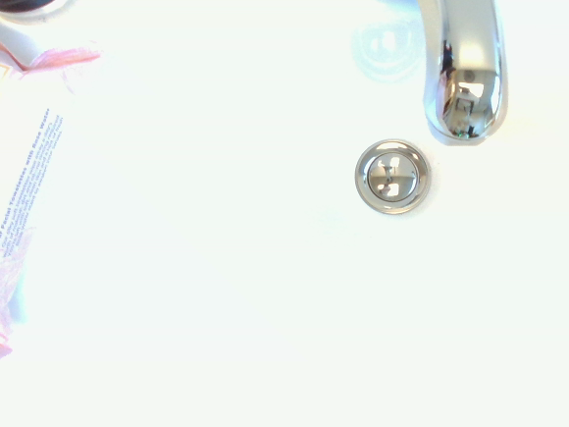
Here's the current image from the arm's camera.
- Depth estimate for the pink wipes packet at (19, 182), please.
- 45.9 cm
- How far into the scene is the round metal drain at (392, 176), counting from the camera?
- 43.8 cm
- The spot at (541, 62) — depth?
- 44.1 cm
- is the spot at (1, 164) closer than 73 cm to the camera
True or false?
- True
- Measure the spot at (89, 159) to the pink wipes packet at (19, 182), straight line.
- 5.6 cm
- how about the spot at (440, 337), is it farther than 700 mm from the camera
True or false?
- False
